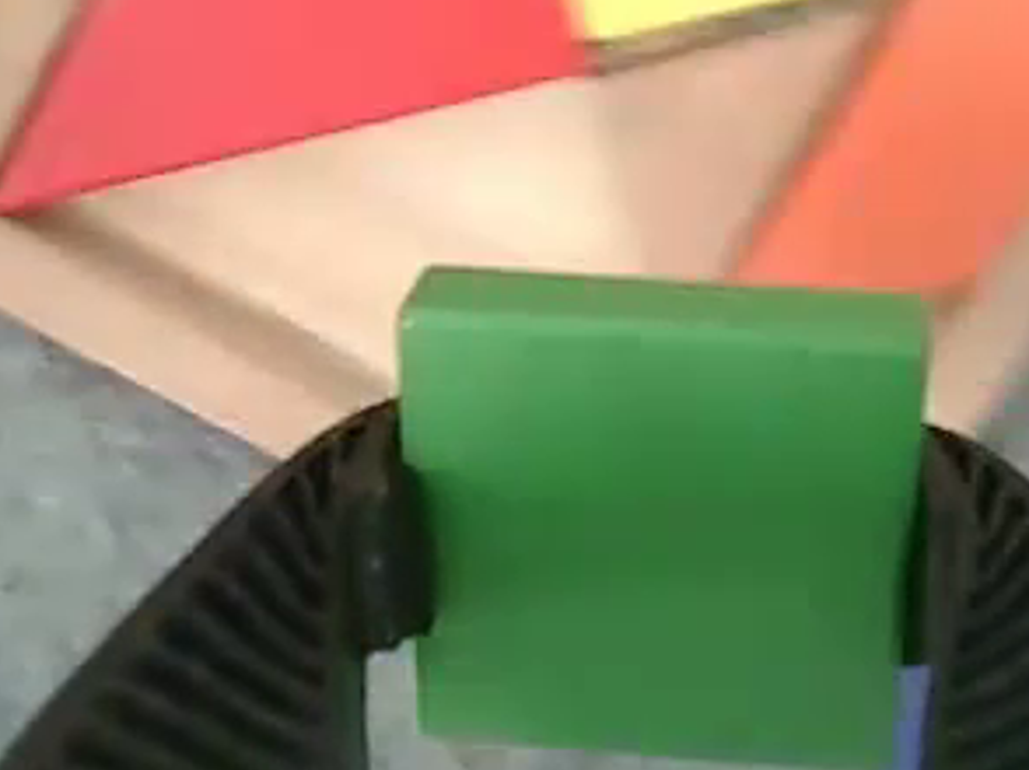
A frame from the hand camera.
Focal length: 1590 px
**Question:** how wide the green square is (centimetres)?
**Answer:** 3.6 centimeters

